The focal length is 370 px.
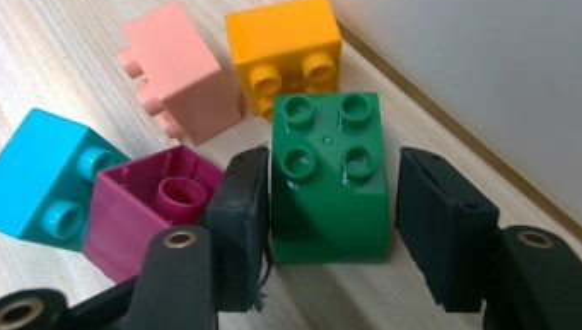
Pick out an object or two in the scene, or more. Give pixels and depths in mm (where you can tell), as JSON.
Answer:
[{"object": "cyan brick", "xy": [34, 178], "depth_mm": 95}, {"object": "orange brick", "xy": [282, 41], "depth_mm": 103}, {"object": "magenta brick", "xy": [145, 204]}, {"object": "pink brick", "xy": [178, 76], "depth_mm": 102}, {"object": "green brick", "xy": [328, 159], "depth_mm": 96}]

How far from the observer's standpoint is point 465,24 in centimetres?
8.2

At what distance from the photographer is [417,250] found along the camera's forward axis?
3.51 inches

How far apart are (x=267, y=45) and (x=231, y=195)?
1.93 inches

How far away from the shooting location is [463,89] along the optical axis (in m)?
0.098

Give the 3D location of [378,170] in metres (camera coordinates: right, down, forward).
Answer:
(0.020, 0.001, 0.086)

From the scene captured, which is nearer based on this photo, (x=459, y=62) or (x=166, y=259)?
(x=166, y=259)

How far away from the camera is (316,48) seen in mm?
103

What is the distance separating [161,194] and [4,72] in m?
0.104

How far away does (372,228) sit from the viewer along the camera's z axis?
0.296ft

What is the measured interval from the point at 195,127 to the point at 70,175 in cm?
3.7

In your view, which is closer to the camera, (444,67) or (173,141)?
(444,67)

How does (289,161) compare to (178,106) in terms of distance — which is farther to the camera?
(178,106)

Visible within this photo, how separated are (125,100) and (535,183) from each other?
5.40 inches

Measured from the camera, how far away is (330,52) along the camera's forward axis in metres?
0.105

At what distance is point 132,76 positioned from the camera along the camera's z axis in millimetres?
113

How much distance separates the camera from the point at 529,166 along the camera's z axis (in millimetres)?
97

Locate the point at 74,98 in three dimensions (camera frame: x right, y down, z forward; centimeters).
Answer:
(-8.1, -2.5, 14.0)
